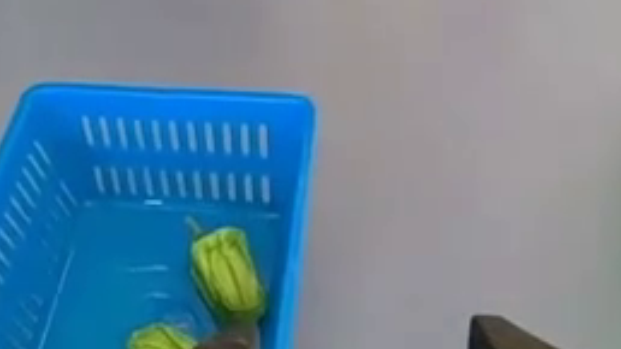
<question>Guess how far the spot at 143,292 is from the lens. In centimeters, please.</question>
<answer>30.6 cm</answer>
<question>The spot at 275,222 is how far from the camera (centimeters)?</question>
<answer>32.5 cm</answer>
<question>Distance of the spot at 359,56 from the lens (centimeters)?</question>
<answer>39.5 cm</answer>
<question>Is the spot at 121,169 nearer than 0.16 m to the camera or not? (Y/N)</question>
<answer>N</answer>
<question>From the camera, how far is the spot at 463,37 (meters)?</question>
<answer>0.403 m</answer>
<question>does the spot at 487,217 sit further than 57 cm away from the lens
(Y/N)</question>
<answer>N</answer>
